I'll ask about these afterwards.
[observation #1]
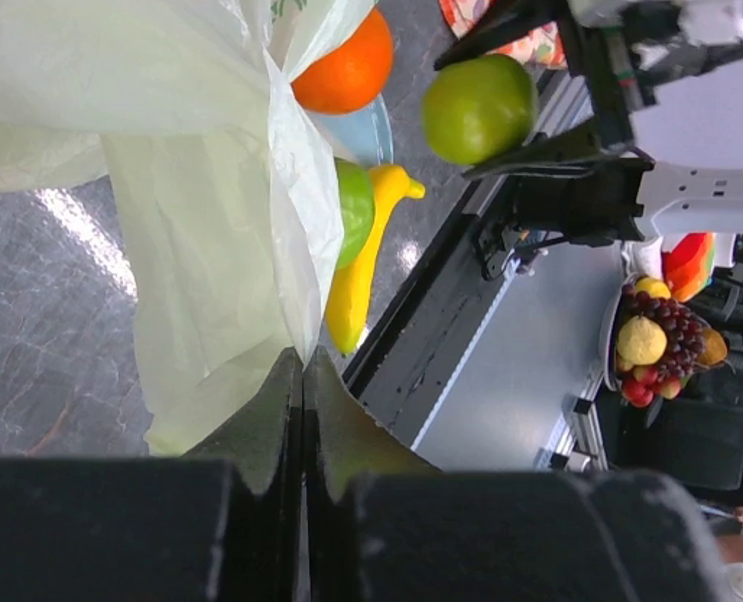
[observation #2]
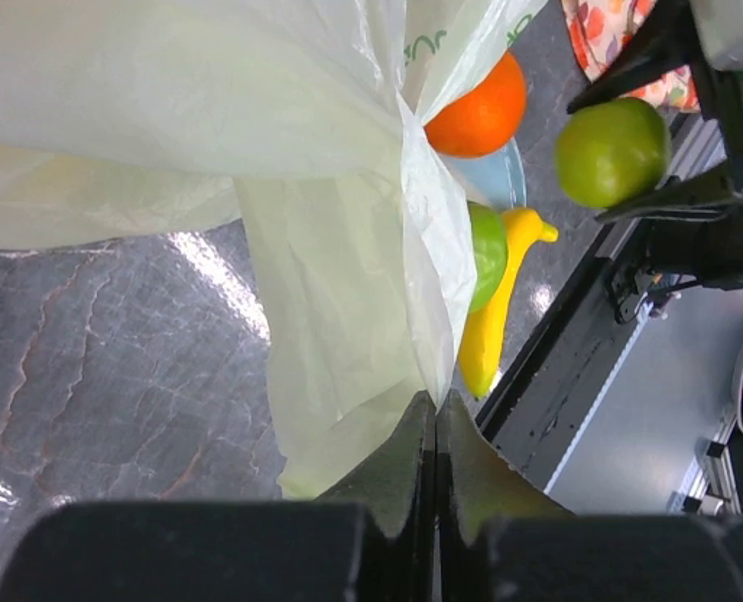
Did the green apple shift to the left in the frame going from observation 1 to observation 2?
No
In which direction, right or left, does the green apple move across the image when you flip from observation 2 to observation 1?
Left
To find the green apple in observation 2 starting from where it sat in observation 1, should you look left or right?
Right
